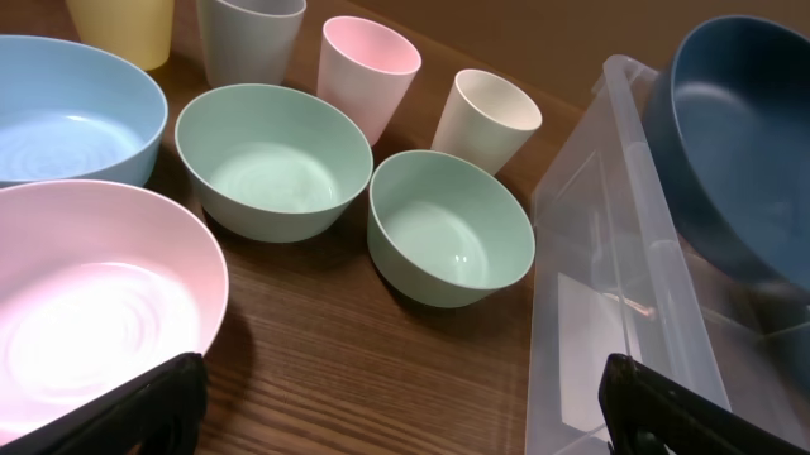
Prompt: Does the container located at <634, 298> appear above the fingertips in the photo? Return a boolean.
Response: True.

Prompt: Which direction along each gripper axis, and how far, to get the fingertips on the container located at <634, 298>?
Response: In the end effector's own frame, reaching the container located at <634, 298> takes a move of 99 mm right, 32 mm down and 74 mm forward.

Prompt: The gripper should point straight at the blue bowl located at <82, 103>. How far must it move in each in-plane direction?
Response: The offset is 213 mm left and 29 mm up.

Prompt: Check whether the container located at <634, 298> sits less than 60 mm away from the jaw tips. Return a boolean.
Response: false

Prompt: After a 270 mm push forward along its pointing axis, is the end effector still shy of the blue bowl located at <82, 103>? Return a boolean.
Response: false

